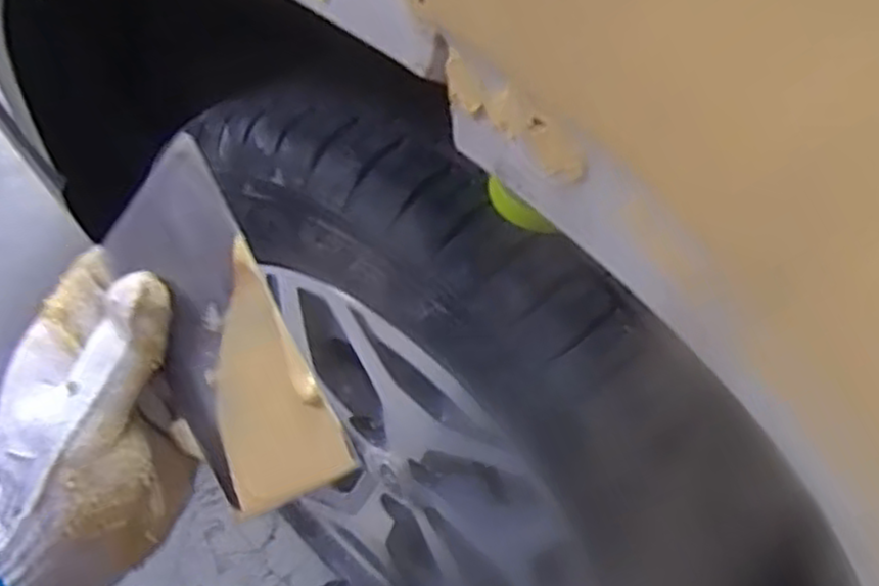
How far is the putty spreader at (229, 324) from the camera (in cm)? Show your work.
Opposite edges: (142, 184), (303, 496)
Real span ≈ 14.2 cm
Span in the image = √((303 - 142)² + (496 - 184)²) = 351 px
Focal length ≈ 760 px
Distance from the camera = focal length · real span / span in the image = 760 · 14.2 / 351 = 30.7 cm
